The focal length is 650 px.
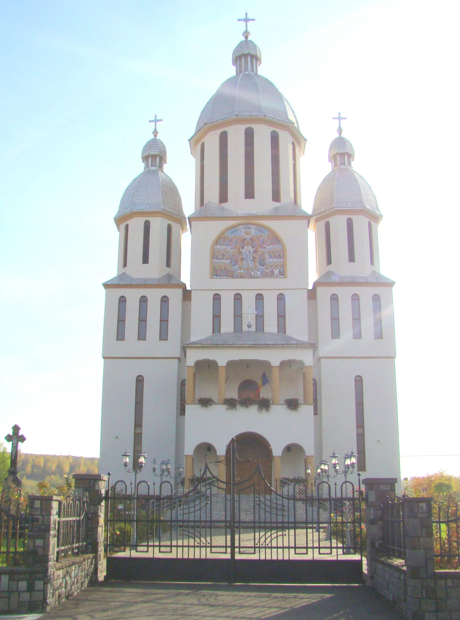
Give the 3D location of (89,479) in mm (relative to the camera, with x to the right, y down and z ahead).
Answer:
(-2766, 3334, 12773)

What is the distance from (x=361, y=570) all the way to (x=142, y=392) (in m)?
18.3

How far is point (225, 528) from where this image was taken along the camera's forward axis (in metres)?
11.8

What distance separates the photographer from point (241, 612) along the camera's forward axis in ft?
32.7

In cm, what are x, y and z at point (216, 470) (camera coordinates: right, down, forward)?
(-54, 663, 2673)

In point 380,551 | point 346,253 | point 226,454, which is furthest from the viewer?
point 346,253

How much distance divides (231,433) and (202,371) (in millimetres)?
3732

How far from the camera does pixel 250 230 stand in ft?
98.5

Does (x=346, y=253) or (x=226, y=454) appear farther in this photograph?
(x=346, y=253)

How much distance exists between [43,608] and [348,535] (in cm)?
870

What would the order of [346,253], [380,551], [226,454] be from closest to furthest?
[380,551] → [226,454] → [346,253]

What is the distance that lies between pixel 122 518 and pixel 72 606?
26.3ft

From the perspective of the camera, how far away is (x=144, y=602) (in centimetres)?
1067

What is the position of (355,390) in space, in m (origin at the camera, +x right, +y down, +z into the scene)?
(5.57, 3.58, 28.72)

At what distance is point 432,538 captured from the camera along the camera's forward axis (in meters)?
10.2

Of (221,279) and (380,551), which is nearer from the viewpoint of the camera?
(380,551)

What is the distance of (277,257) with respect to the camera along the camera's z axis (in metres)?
29.7

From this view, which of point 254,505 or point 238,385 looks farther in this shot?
point 238,385

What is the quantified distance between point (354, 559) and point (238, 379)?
1624 centimetres

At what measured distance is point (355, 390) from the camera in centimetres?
2870

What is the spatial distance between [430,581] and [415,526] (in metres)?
0.81

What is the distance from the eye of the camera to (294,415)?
26.3m

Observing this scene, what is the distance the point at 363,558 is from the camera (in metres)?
14.6
